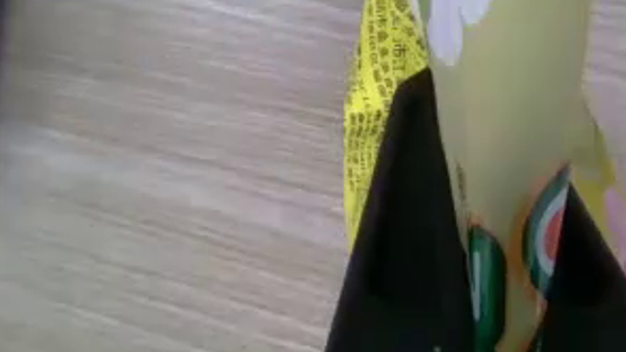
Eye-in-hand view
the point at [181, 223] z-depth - 292 mm.
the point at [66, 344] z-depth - 307 mm.
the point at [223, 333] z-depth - 286 mm.
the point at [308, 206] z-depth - 275 mm.
